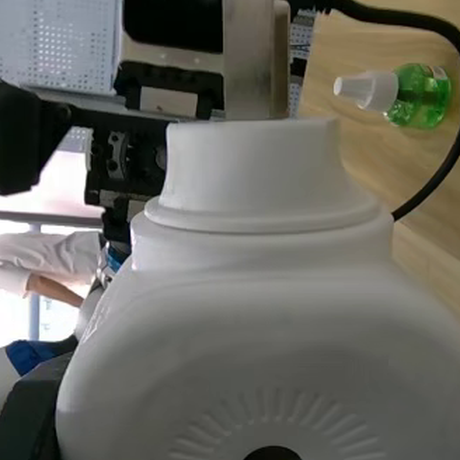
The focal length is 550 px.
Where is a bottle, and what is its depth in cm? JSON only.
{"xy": [410, 94], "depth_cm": 36.8}
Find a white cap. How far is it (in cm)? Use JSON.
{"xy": [372, 90], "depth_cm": 36.8}
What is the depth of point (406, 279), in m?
0.07
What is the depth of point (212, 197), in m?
0.07
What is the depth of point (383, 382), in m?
0.07
